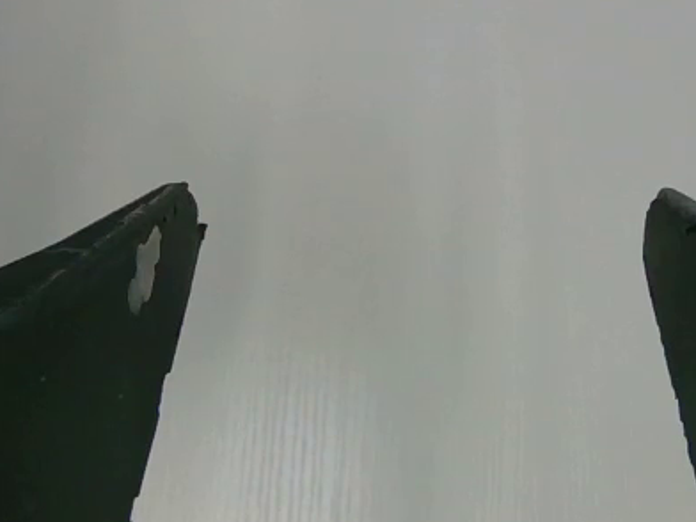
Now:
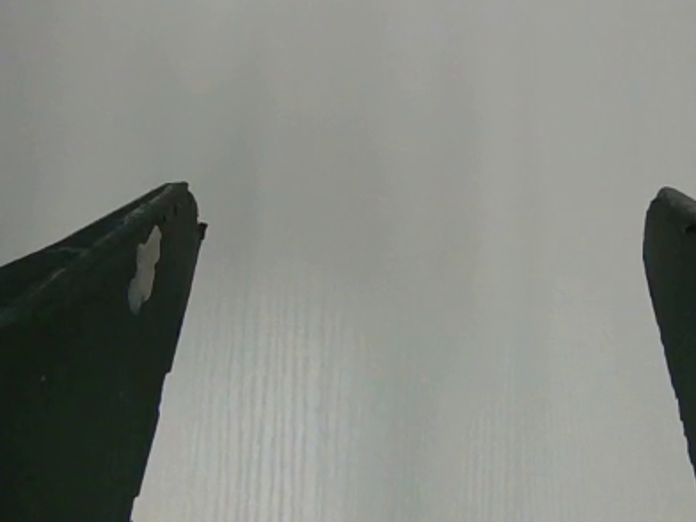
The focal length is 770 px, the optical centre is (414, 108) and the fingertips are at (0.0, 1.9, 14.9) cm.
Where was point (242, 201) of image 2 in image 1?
[248, 211]
